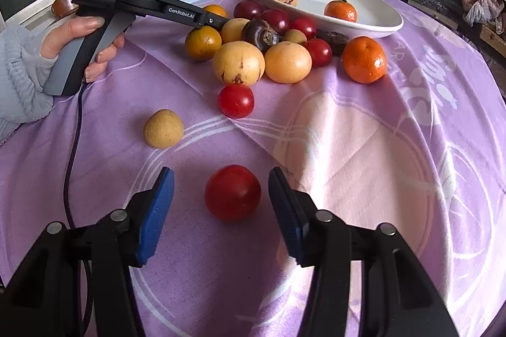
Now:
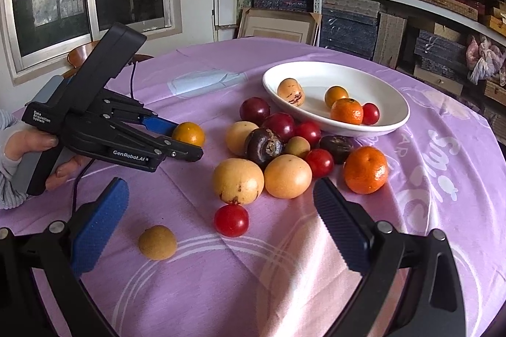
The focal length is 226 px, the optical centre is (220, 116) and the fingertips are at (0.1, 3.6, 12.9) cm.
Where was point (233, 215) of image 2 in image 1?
[237, 93]
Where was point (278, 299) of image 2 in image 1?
[298, 173]
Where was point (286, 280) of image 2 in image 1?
[303, 150]
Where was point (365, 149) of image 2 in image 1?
[362, 38]
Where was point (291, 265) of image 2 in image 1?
[305, 134]
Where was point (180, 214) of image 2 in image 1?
[184, 103]
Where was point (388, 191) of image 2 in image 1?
[389, 82]
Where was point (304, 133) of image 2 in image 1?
[300, 27]
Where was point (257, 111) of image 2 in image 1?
[251, 11]
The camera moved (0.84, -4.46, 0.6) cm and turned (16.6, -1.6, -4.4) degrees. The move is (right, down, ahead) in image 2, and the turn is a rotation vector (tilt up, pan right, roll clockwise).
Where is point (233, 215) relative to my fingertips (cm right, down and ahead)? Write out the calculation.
Match in image 1: (237, 93)
Lens distortion: too large to triangulate
Depth ≈ 16.1 cm
Right of the camera ≈ 0.9 cm
Down from the camera ≈ 7.5 cm
From the fingertips = (right, down, depth) − fingertips = (0.9, 7.5, 16.1) − (0.1, 3.6, 12.9) = (0.8, 3.9, 3.2) cm
Between the fingers? no
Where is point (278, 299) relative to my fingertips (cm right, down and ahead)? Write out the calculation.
Match in image 1: (298, 173)
Lens distortion: too large to triangulate
Depth ≈ 11.0 cm
Right of the camera ≈ 3.8 cm
Down from the camera ≈ 12.2 cm
From the fingertips = (right, down, depth) − fingertips = (3.8, 12.2, 11.0) − (0.1, 3.6, 12.9) = (3.7, 8.6, -1.9) cm
Between the fingers? no
